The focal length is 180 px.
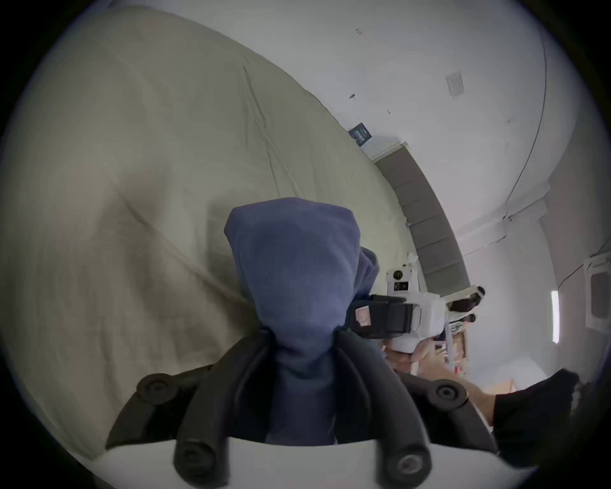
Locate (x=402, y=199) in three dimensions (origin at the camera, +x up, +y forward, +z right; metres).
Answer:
(0.313, 1.104, 0.660)

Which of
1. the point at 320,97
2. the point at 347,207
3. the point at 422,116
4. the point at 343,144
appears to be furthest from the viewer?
the point at 422,116

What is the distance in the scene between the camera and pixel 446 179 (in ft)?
5.634

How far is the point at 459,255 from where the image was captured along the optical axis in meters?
0.816

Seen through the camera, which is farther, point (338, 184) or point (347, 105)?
point (347, 105)

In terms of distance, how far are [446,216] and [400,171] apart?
18.83 inches

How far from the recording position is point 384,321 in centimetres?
16.9

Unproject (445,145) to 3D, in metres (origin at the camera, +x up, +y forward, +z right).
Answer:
(0.968, 1.218, 1.349)

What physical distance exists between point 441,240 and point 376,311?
105.2 cm

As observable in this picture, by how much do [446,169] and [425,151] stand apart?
0.554 metres

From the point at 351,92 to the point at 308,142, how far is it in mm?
894

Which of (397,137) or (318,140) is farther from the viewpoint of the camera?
(397,137)

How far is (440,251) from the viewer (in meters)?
0.894

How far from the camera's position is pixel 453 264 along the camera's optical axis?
0.833 meters

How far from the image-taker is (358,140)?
1.182m

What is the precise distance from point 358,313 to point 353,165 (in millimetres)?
553

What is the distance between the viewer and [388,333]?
16.7 centimetres

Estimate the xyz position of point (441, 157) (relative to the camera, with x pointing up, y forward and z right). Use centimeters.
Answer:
(90.8, 138.0, 140.9)

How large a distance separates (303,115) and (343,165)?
18.4 cm

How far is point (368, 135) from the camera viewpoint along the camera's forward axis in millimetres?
1143

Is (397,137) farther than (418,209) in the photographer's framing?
Yes

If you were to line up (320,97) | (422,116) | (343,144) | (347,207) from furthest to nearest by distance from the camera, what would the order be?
(422,116) → (320,97) → (343,144) → (347,207)

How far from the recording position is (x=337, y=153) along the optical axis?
496mm
